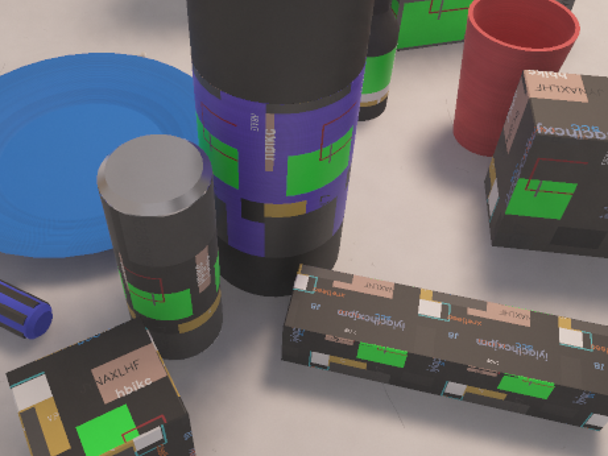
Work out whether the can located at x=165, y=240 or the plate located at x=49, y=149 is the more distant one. the plate
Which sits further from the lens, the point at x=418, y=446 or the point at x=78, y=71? the point at x=78, y=71
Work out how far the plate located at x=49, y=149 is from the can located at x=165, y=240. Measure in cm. 23.4 centimeters
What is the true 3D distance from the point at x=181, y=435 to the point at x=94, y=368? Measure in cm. 5.0 centimeters
